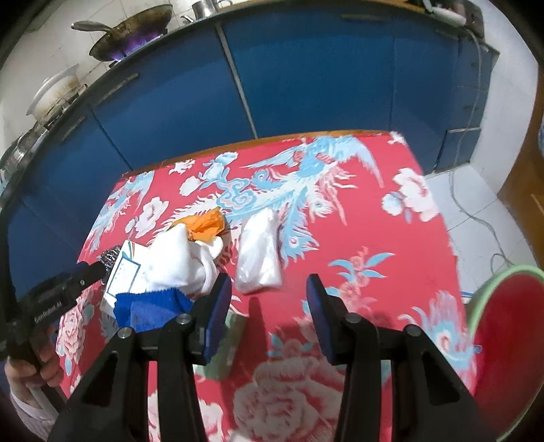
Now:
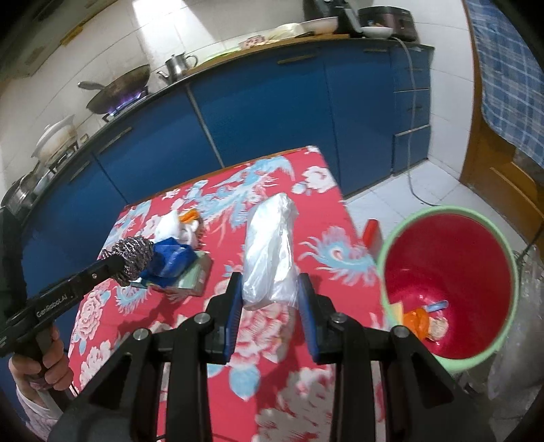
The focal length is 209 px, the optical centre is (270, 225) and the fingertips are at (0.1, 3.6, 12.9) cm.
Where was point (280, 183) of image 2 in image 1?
[360, 185]
